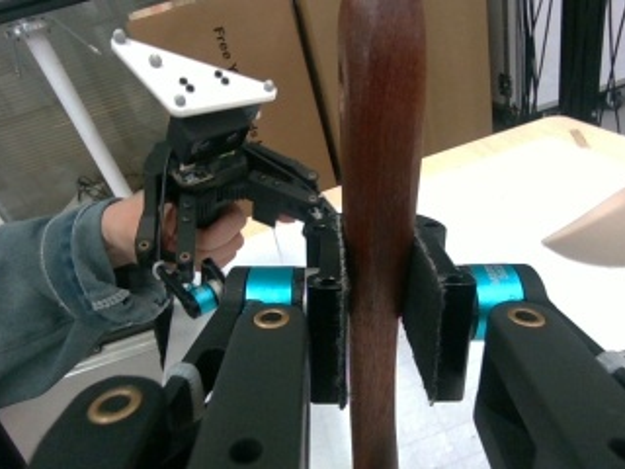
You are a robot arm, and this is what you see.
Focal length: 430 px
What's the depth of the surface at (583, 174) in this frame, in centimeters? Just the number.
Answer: 44.5
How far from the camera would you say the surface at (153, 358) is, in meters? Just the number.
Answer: 1.431
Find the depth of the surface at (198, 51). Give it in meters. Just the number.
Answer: 1.678
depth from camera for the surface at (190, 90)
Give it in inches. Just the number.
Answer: 9.2
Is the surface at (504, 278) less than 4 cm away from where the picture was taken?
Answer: No.
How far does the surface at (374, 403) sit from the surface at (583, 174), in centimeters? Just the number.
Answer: 43.9
